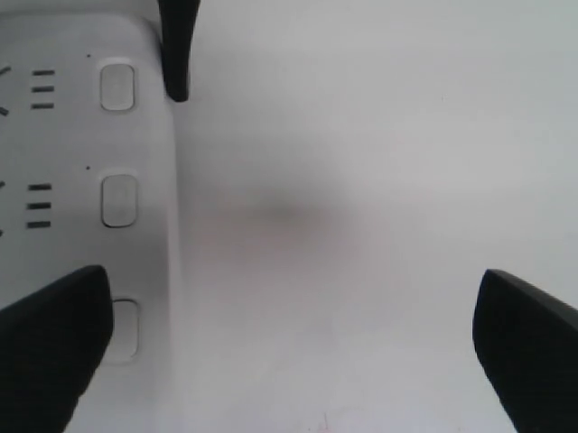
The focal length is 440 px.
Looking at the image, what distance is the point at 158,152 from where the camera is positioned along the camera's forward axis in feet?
0.527

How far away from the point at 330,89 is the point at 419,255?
82 millimetres

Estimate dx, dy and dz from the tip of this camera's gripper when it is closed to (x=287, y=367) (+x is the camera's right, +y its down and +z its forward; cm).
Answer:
(-0.2, 3.2, 5.2)

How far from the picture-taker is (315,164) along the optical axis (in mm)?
190

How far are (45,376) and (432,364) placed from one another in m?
0.139

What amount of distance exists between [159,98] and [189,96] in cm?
1.5

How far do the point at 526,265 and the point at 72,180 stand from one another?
0.592ft

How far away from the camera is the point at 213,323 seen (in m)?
0.173

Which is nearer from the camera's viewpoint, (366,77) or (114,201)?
(114,201)

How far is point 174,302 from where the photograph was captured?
0.521 feet

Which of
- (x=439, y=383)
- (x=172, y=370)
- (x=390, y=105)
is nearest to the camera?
(x=172, y=370)

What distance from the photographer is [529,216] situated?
0.194m

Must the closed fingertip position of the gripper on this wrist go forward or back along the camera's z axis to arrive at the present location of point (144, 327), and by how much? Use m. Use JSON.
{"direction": "forward", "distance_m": 0.024}

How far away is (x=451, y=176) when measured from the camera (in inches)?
7.66

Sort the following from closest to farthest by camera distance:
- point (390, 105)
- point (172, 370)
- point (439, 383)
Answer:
point (172, 370), point (439, 383), point (390, 105)

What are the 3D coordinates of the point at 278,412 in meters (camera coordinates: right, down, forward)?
(-0.003, 0.081, 0.169)

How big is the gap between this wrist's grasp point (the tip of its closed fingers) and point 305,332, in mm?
59

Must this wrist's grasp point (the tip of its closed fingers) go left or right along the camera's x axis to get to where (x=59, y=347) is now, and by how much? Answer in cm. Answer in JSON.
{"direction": "left", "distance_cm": 5.1}

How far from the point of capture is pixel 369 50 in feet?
0.669

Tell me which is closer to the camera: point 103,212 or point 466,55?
point 103,212

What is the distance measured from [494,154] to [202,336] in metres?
0.146

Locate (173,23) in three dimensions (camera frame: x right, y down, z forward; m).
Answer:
(-0.037, -0.056, 0.145)

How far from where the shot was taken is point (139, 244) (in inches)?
5.93

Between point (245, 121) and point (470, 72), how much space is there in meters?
0.106

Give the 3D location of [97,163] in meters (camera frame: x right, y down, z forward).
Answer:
(-0.066, -0.012, 0.155)

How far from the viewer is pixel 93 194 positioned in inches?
5.99

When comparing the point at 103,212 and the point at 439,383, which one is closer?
the point at 103,212
